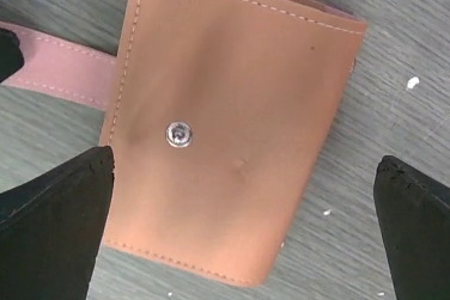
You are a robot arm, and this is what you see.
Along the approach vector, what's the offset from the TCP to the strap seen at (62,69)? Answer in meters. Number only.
0.037
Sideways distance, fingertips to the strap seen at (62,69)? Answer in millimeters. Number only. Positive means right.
-65
